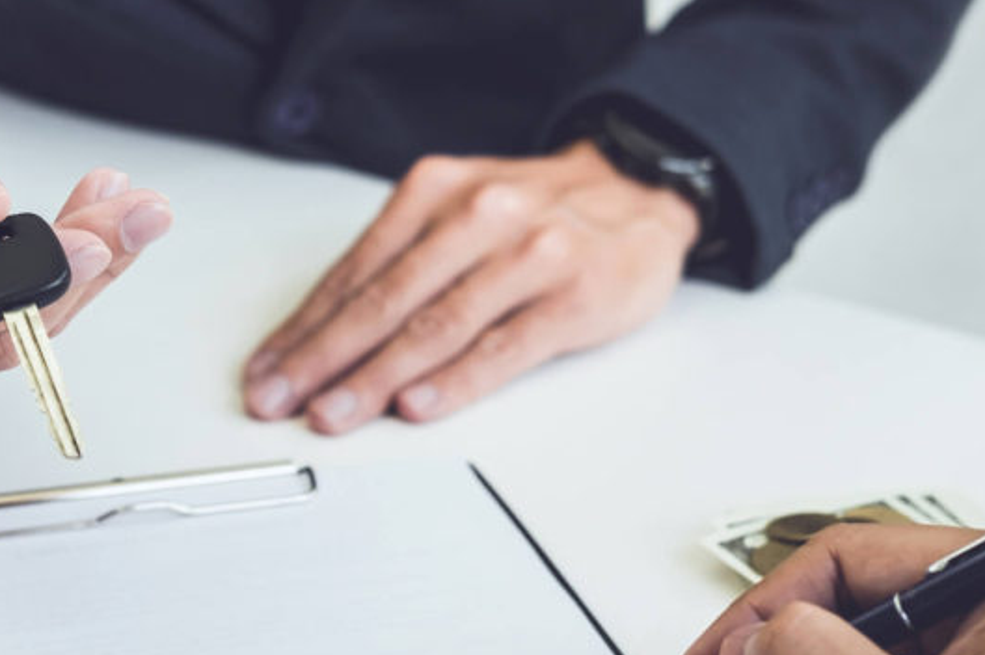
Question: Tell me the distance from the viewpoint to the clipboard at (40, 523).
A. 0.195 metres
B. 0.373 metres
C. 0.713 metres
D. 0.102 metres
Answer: C

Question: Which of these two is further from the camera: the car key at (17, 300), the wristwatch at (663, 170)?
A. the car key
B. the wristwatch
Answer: B

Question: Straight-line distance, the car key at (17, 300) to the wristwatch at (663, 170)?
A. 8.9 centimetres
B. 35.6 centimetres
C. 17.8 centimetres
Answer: B

